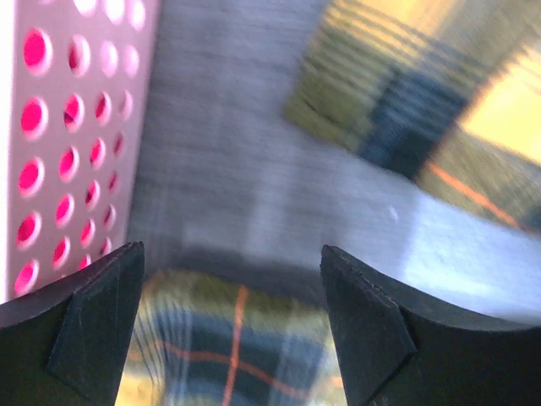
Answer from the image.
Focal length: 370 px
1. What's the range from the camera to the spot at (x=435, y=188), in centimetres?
The spot at (x=435, y=188) sits about 13.7 centimetres away.
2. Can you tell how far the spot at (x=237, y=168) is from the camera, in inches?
Somewhere near 5.9 inches.
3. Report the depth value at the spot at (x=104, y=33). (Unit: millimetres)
104 millimetres from the camera.
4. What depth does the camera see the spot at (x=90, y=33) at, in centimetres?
Maybe 9.7 centimetres.
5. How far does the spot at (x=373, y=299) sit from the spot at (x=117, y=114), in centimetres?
Straight line: 10.2 centimetres.
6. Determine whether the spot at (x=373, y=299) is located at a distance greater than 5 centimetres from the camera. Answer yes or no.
Yes.
